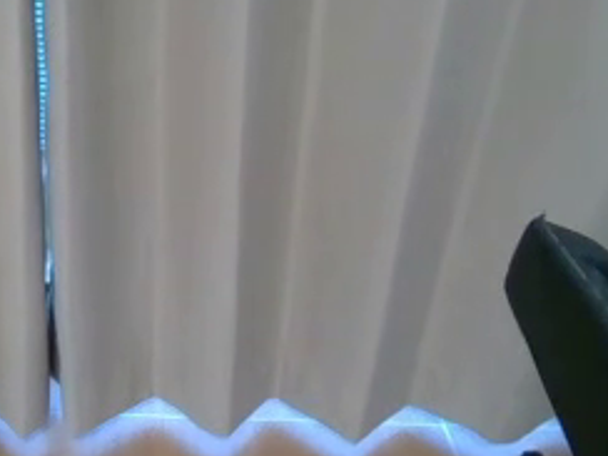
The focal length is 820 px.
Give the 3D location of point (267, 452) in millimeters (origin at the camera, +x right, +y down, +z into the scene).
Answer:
(-51, 293, 1058)

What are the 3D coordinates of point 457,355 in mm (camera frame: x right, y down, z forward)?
(183, 159, 1055)

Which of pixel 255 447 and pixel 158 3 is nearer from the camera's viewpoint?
pixel 158 3

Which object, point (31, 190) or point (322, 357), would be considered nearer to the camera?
point (31, 190)

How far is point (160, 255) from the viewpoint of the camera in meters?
0.938

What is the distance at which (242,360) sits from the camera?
3.274ft

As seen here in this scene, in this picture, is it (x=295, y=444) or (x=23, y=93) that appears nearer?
(x=23, y=93)

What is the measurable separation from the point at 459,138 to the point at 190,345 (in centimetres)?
39.0

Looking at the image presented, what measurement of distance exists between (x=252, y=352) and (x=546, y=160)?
39.4cm

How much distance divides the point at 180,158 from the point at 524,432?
58.4 centimetres

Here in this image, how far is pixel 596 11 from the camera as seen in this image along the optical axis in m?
0.854

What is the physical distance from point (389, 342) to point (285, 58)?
14.64 inches

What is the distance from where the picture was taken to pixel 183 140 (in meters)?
0.863

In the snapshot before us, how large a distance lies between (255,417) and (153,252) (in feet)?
0.976

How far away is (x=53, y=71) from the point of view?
2.514 feet

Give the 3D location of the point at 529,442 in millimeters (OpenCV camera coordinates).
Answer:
(289, 283, 1121)

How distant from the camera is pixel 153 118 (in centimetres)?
86.1

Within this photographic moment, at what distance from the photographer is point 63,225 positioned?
850 millimetres

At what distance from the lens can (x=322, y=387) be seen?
104.6cm

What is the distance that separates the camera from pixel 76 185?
0.832 meters

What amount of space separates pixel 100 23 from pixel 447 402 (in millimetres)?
653
